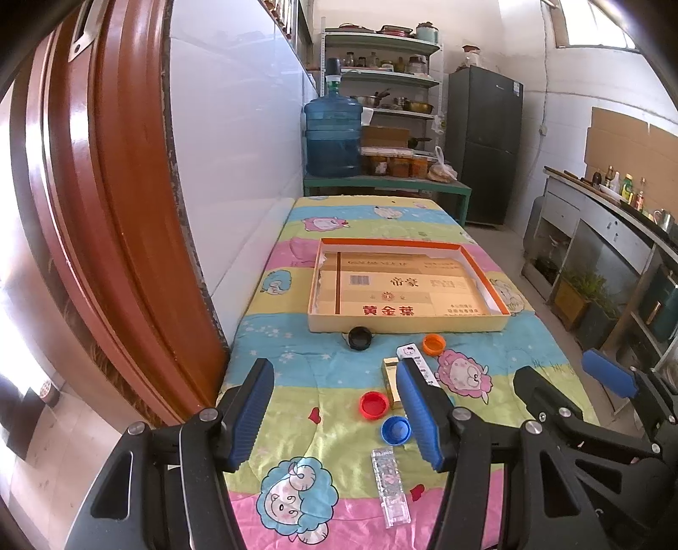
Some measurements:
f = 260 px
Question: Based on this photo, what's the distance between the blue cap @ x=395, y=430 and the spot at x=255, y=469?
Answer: 142 millimetres.

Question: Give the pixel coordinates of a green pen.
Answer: Not in frame.

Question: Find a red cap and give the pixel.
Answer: x=374, y=404

